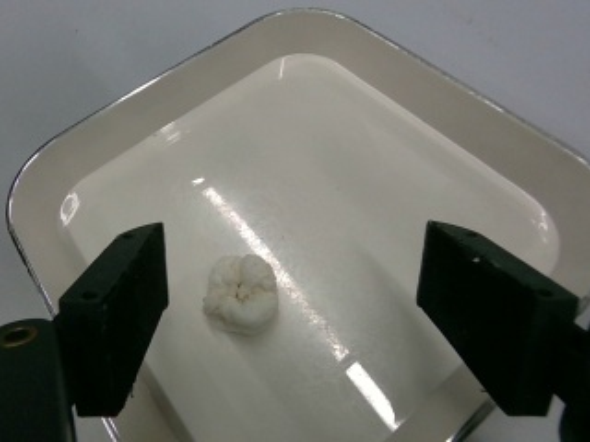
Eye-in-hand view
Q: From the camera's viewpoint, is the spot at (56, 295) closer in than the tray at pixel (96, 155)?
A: yes
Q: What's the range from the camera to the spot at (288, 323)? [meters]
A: Roughly 0.120 meters from the viewpoint.
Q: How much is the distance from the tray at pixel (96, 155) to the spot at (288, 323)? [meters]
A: My estimate is 0.098 meters.
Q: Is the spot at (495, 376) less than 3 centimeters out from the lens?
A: no
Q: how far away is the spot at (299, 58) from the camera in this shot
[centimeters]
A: Around 17.9 centimeters.
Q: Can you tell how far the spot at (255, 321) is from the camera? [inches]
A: 4.4 inches or so.
